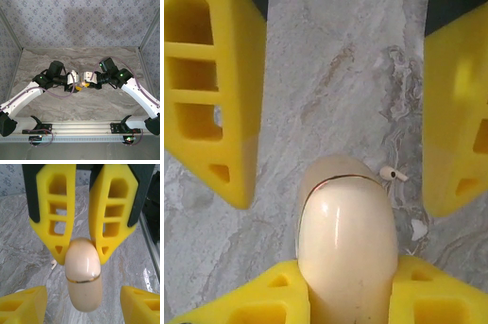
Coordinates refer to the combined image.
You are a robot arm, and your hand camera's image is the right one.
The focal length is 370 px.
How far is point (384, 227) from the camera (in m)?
0.079
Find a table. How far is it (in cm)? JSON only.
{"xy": [352, 57], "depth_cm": 44.1}
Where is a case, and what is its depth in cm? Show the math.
Pixel: (347, 237)
Opposite edges: (298, 261), (397, 261)
Size in the image = 397 - 298 = 99 px
True size ≈ 2.2 cm
Depth = focal length * true size / size in the image = 370 * 2.2 / 99 = 8.2 cm
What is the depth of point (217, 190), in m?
0.096
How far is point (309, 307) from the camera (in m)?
0.070
